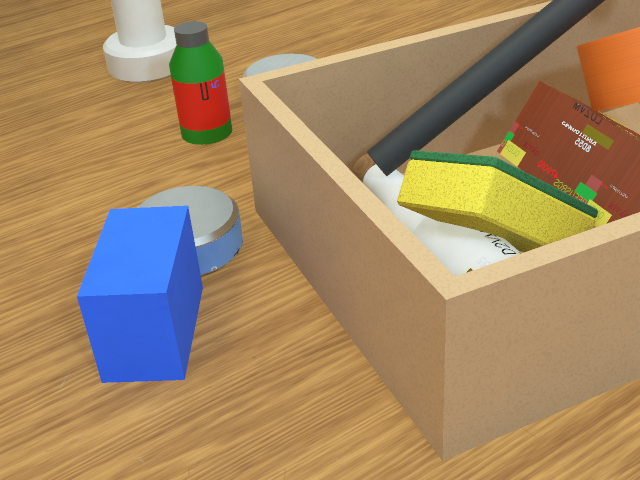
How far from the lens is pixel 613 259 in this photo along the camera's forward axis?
0.479 meters

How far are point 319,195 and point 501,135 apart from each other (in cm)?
27.9

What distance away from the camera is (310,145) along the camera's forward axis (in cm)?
57.6

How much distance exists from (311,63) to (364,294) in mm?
218

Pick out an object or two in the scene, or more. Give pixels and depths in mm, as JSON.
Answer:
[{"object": "bottle", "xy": [199, 86], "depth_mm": 801}, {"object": "sponge", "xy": [492, 199], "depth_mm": 524}]

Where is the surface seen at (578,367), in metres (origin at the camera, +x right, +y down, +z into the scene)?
(0.152, 0.075, 0.518)

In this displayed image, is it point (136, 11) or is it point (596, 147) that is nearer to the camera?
point (596, 147)

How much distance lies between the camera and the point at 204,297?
646mm

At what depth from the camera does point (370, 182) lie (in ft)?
2.250

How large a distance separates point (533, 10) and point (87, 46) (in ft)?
1.817

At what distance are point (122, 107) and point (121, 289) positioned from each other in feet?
1.362

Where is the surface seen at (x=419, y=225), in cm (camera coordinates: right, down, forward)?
(6.8, -1.0, 60.7)

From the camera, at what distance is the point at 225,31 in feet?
3.483

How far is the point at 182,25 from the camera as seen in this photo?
79.9 cm

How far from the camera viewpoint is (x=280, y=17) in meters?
1.087

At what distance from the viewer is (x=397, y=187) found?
0.658 m

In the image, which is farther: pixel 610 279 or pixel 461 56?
pixel 461 56

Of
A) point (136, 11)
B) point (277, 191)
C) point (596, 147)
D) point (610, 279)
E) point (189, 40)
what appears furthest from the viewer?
point (136, 11)
